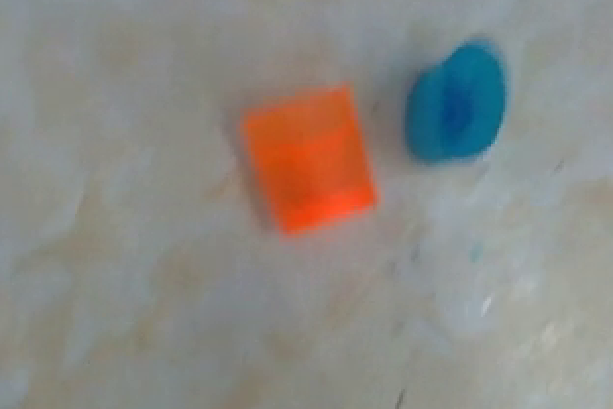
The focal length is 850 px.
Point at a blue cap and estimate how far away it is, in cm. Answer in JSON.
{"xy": [454, 105], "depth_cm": 19.2}
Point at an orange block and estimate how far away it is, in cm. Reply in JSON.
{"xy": [303, 140], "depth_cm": 19.9}
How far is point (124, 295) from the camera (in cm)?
20.8
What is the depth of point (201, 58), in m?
0.205
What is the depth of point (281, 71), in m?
0.209
